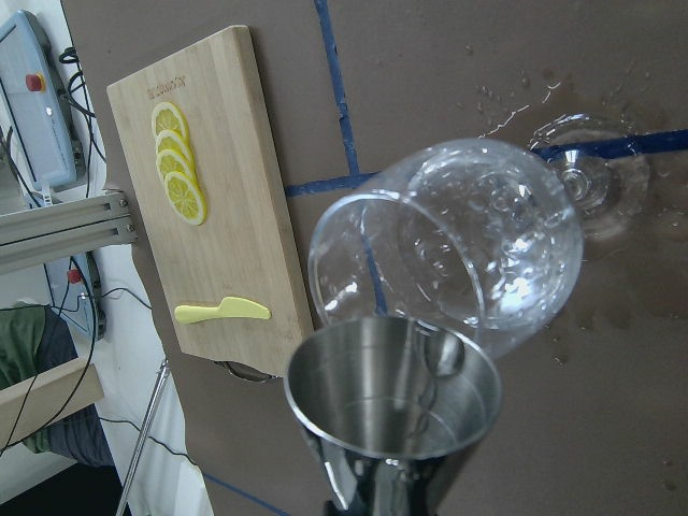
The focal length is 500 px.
In the depth comparison of point x=320, y=304 and point x=665, y=399, the closer one is point x=320, y=304.
Looking at point x=244, y=407 and point x=605, y=105, the one further back is point x=244, y=407.
The 3D distance between point x=244, y=407 and point x=398, y=382 comes to 468 mm.
Straight-line distance, point x=320, y=304 to point x=338, y=411: 42 mm.
Point x=398, y=382 has a depth from the camera of 186 mm.
